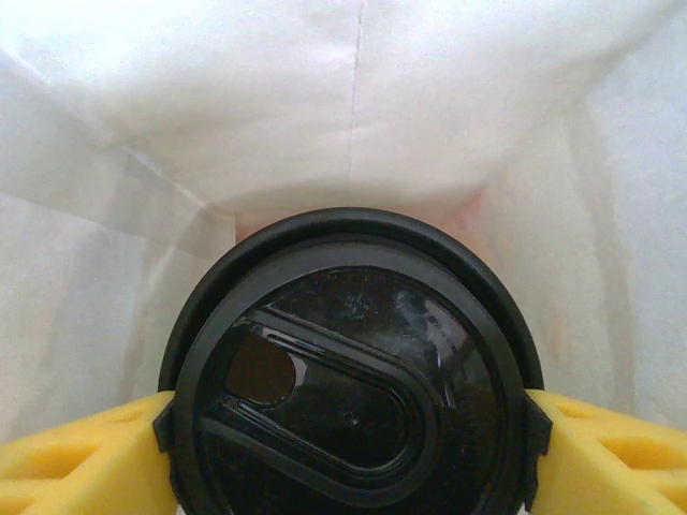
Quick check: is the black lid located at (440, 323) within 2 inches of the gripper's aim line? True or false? true
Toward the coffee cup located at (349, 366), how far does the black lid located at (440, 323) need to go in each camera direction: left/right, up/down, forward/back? left 0.7 inches; down 0.3 inches; back 0.0 inches
